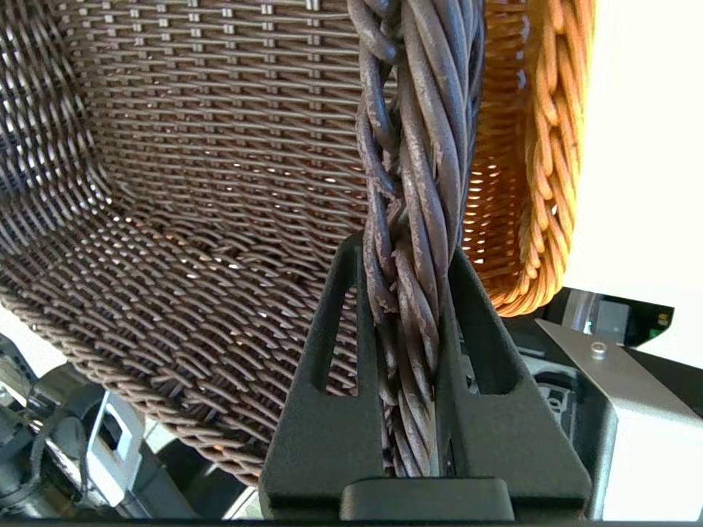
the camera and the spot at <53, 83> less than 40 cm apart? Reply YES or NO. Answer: YES.
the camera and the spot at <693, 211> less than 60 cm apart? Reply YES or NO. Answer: YES.
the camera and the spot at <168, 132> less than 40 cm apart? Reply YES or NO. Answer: YES.
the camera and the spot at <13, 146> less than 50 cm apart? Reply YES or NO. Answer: YES.
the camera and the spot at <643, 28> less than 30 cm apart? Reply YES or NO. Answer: YES.
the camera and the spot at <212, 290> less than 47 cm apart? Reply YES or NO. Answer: YES.
